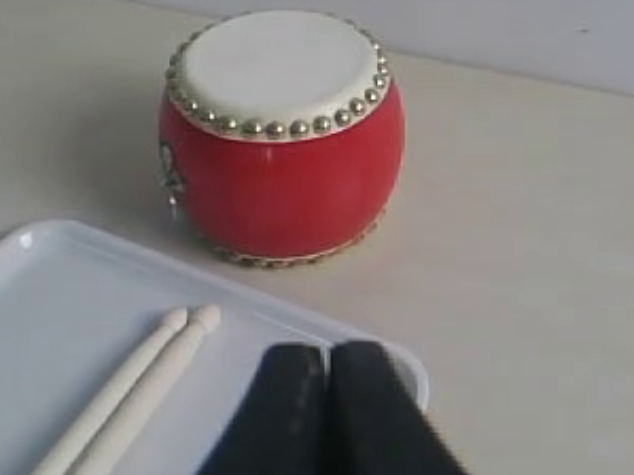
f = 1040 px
Query: Compared with point (594, 98), is point (206, 185) closer to the camera? Return a boolean.
Result: True
Query: Is point (367, 217) at a shallower depth than point (304, 391)? Return a boolean.
Result: False
Query: What's the camera depth reading for point (119, 325)? In meters, please. Number only.
Result: 0.556
Query: camera to point (437, 54) distance pls
In meters, please. Number only.
Result: 0.733
Query: How far back from the lens is point (344, 13)? In meters, please. Number only.
Result: 0.739
Query: what's the real distance point (206, 185) to point (304, 391)
In meters, please. Number only.
Result: 0.454
